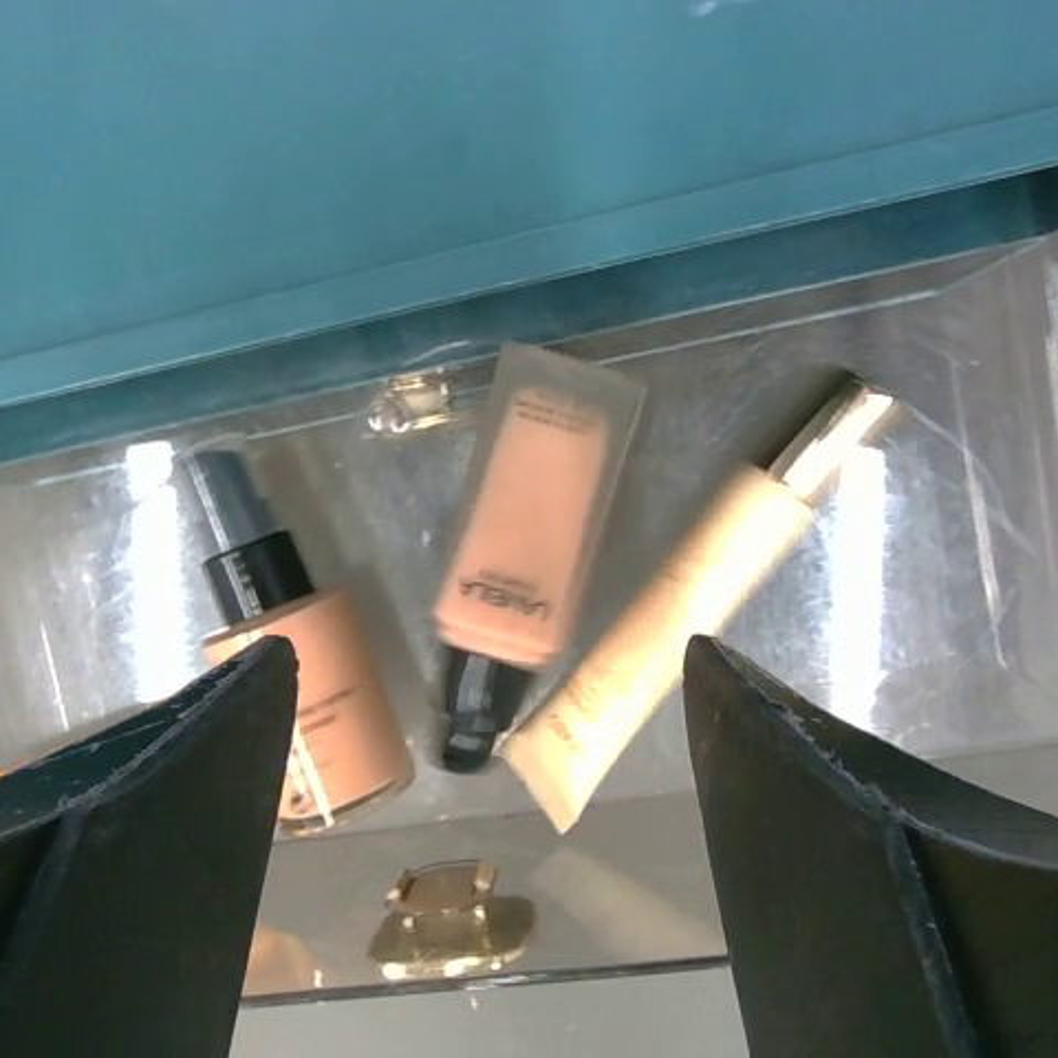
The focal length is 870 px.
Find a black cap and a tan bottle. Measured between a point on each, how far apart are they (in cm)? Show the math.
Black cap: pixel (483, 688), depth: about 20.7 cm
Tan bottle: pixel (552, 441), depth: about 20.3 cm
Offset across the image: about 6.1 cm
Depth offset = 20.7 - 20.3 = 0.4 cm
Distance = sqrt(offset across the image^2 + depth offset^2) = sqrt(6.1^2 + 0.4^2) = 6.1 cm
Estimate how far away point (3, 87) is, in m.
0.154
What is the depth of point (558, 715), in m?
0.213
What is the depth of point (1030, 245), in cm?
27.5
